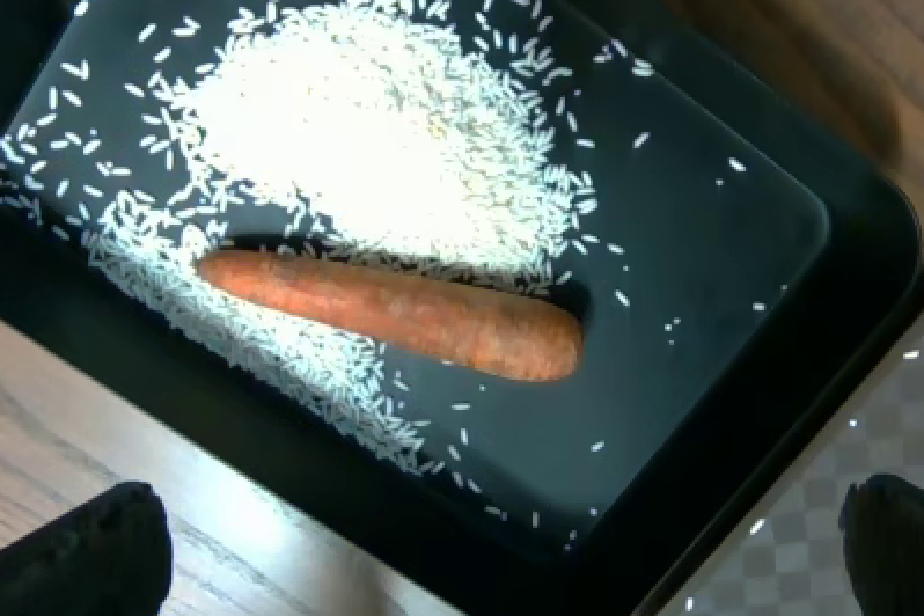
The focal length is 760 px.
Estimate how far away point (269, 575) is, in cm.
28.4
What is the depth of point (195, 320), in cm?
26.1
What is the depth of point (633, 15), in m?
0.230
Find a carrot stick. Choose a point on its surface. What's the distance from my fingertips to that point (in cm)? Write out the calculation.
Where the fingertips would meet: pixel (494, 519), depth ≈ 9.5 cm
Carrot stick: pixel (503, 334), depth ≈ 24.1 cm
Forward = object depth - fingertip depth = 24.1 - 9.5 = 14.6 cm
Right of the fingertips ≈ 0.1 cm
Down from the fingertips ≈ -0.8 cm
Distance = sqrt(forward^2 + right^2 + down^2) = sqrt(14.6^2 + 0.1^2 + (-0.8)^2) = 14.6 cm
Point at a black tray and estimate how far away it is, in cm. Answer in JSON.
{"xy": [786, 237], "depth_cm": 25.8}
